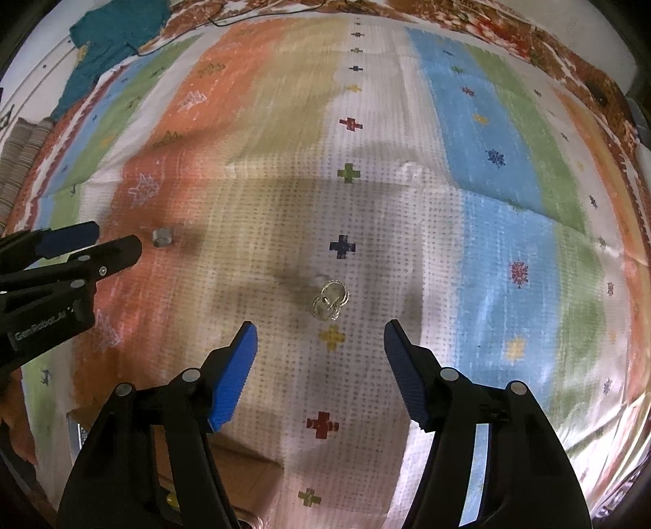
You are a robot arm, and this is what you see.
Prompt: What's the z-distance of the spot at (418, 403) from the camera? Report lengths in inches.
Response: 2.9 inches, roughly.

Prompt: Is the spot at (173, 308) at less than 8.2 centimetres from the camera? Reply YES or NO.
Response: NO

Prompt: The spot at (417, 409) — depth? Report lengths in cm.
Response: The camera is 7.2 centimetres from the spot at (417, 409).

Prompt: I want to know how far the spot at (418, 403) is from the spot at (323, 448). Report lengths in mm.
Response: roughly 93 millimetres

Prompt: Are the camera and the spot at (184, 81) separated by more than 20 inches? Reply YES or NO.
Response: NO

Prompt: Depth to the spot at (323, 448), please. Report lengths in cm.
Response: Its depth is about 12.7 centimetres.

